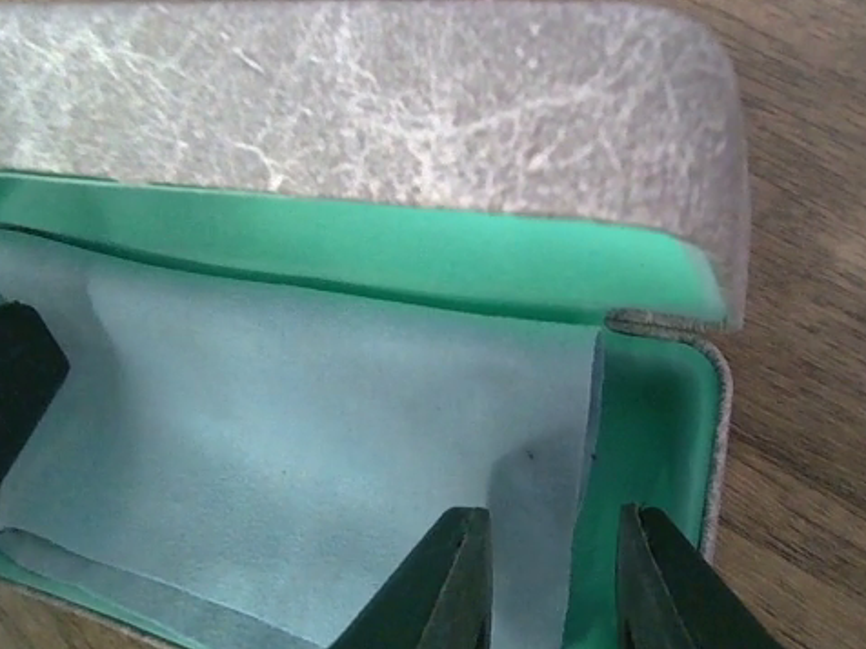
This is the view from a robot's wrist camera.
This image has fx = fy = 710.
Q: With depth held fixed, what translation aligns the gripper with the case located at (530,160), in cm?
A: 0.2 centimeters to the left; 5.9 centimeters up
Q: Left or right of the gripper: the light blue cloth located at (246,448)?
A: Left
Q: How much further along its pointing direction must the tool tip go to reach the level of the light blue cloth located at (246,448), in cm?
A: 2.4 centimeters
